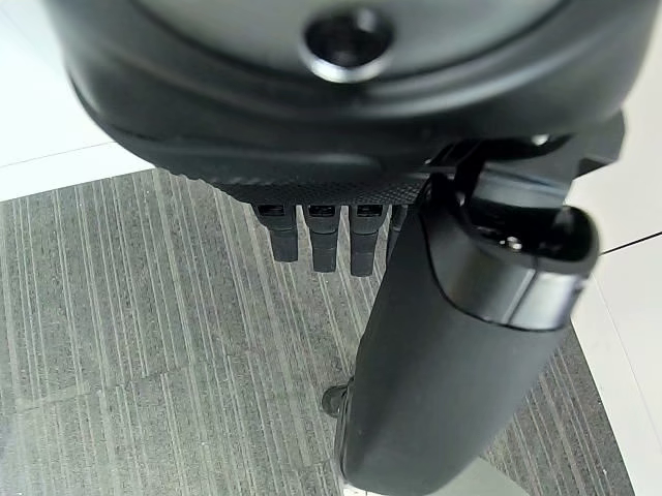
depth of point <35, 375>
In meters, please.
0.521 m

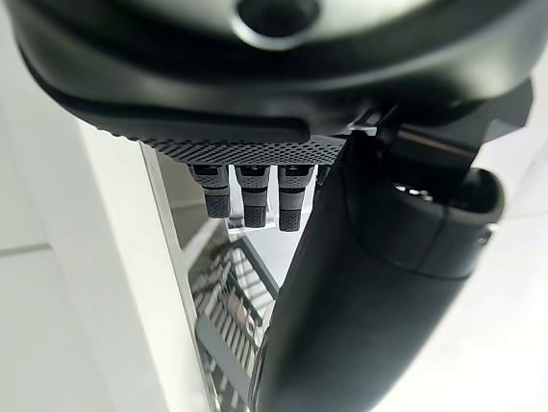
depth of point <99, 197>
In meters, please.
0.176 m

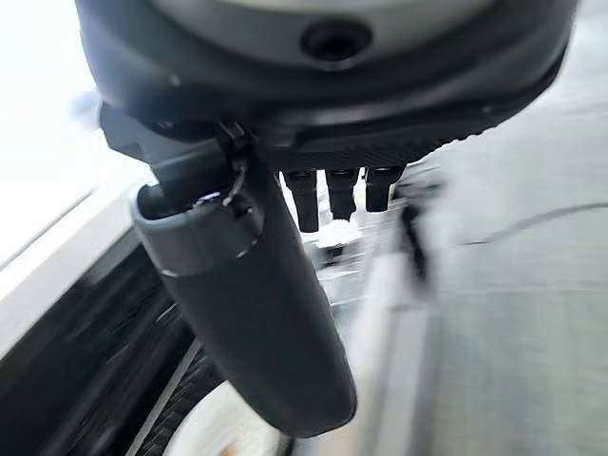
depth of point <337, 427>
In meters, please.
0.097 m

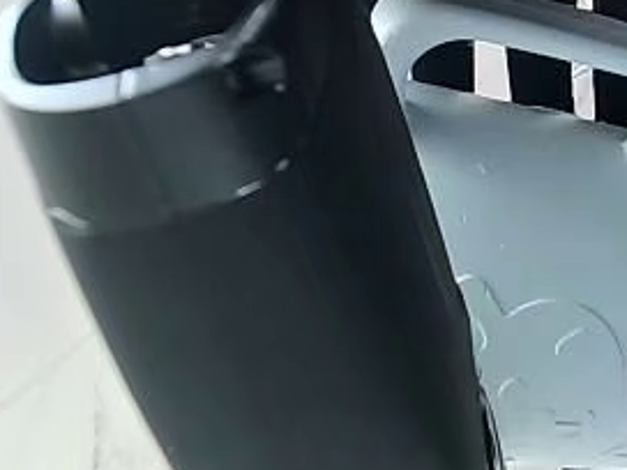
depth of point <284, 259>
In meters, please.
0.066 m

